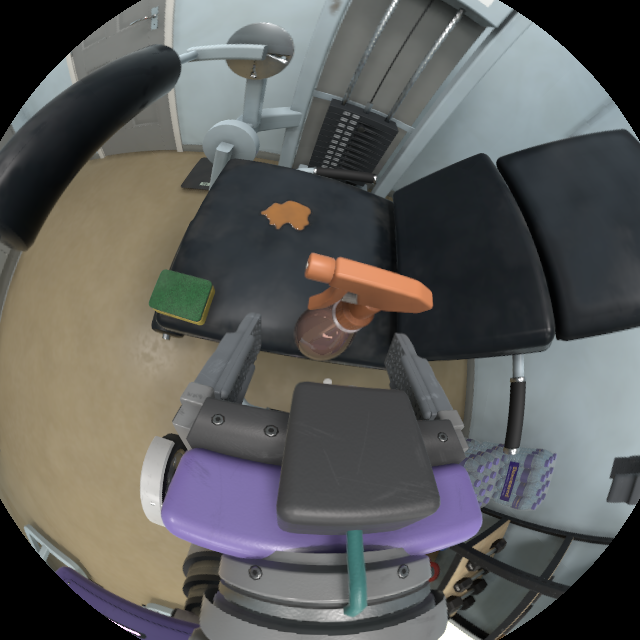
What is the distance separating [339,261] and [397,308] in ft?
0.220

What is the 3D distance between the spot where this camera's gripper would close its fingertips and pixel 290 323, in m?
0.199

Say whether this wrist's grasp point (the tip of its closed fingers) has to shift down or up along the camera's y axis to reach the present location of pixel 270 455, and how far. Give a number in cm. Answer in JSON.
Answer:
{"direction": "down", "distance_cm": 2.4}

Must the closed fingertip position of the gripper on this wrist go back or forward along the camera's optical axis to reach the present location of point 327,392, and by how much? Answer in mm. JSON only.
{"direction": "back", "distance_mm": 106}

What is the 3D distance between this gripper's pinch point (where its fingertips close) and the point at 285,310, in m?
0.206

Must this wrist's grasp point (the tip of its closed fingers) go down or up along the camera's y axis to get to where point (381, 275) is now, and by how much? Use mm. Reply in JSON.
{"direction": "up", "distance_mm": 45}

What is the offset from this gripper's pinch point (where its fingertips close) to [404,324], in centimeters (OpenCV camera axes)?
(13.6, -0.7, 19.2)

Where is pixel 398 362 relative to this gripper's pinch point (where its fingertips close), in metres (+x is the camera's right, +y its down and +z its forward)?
(0.047, 0.014, -0.019)

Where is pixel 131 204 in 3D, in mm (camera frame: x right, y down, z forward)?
(-1090, -668, 819)

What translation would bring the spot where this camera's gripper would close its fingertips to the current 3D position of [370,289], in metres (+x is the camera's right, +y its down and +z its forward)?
(0.030, -0.035, -0.010)

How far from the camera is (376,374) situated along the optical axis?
3.202 feet

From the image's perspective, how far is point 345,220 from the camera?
43.2 centimetres

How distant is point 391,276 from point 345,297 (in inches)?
1.77

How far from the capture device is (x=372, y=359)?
37.6 centimetres

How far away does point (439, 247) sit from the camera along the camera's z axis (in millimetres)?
327

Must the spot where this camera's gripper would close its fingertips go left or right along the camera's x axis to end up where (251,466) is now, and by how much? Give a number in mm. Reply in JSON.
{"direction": "left", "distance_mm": 24}

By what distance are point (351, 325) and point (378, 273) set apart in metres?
0.074

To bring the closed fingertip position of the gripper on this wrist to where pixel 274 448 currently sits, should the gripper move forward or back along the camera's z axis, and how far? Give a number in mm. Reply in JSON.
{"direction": "back", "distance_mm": 101}

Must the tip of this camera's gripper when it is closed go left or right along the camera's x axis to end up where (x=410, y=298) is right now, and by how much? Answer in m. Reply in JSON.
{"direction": "right", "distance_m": 0.061}

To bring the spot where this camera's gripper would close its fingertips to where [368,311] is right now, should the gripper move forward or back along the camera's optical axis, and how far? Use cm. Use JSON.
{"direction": "forward", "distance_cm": 2.3}
